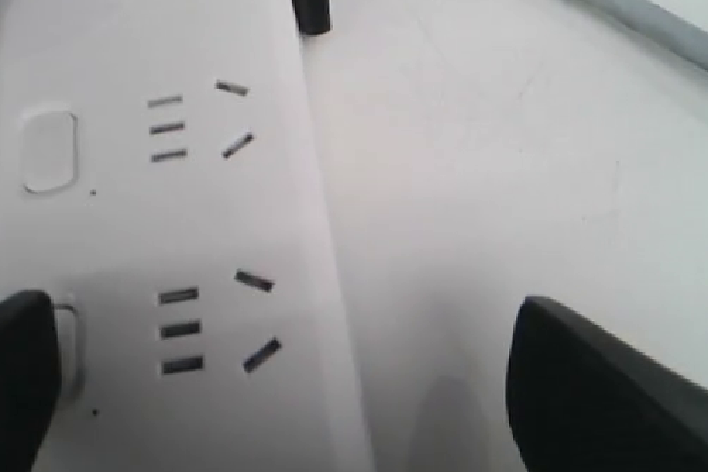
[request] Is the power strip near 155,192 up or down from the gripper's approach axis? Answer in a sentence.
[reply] To aim directly at the power strip near 155,192, the end effector must shift, in its own frame, up.
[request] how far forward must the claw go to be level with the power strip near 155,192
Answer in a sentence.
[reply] The approach depth from the fingertips to the power strip near 155,192 is about 19mm.
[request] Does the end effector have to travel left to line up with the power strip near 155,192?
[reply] yes
